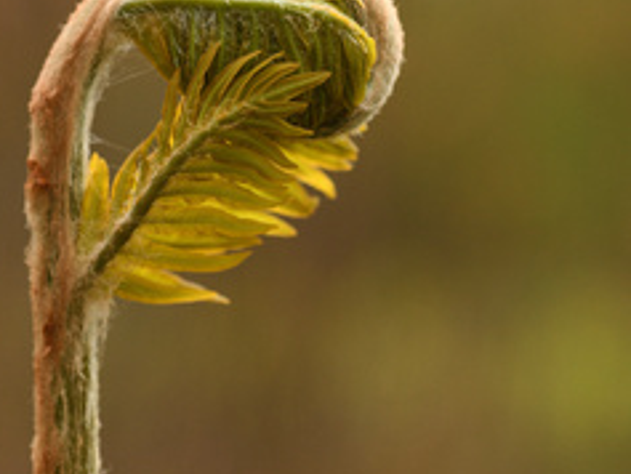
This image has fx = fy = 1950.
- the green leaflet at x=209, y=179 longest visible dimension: 27 millimetres
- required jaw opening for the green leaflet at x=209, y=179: 13 millimetres
